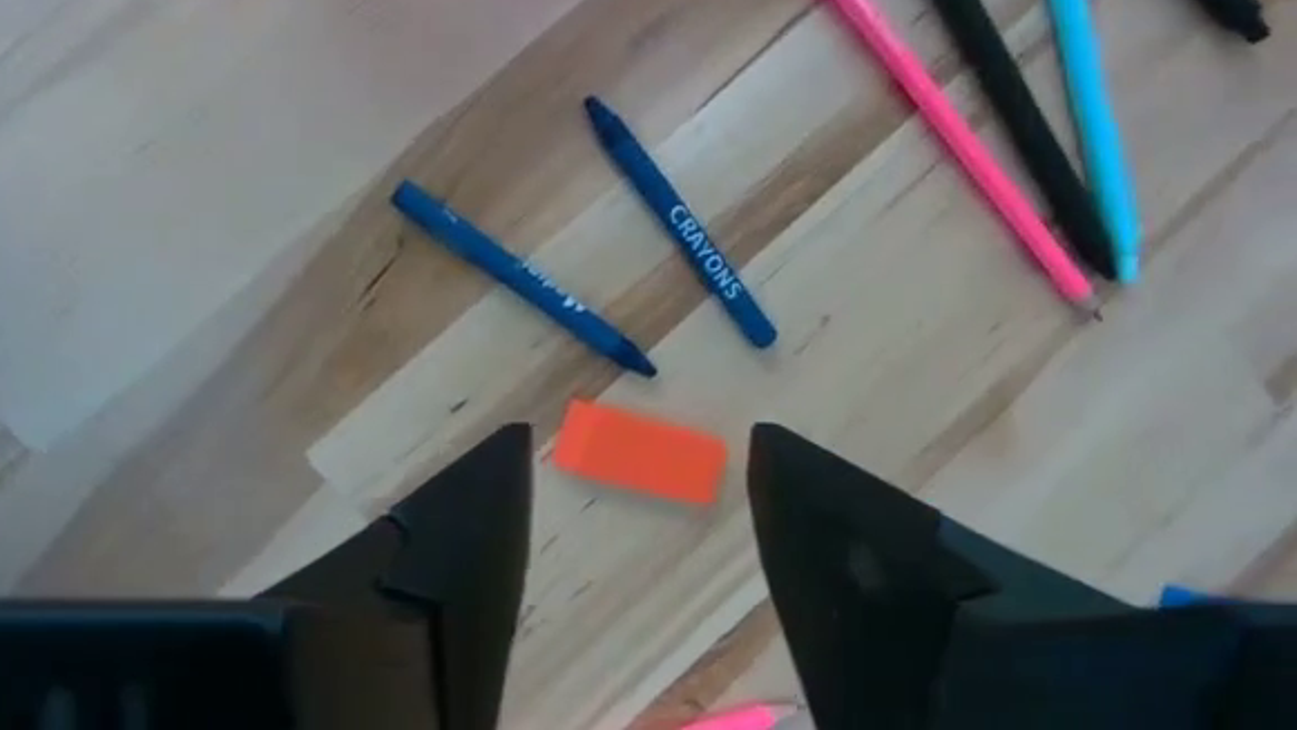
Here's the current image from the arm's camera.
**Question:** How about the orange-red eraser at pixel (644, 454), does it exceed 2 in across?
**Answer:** Nope.

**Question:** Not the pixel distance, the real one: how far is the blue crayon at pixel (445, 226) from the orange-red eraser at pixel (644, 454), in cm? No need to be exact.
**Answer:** 9 cm.

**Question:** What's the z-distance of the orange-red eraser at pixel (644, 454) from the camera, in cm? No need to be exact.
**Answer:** 22 cm.

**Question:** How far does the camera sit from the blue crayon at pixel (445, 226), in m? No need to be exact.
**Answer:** 0.20 m.

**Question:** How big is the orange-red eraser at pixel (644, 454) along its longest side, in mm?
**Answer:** 52 mm.

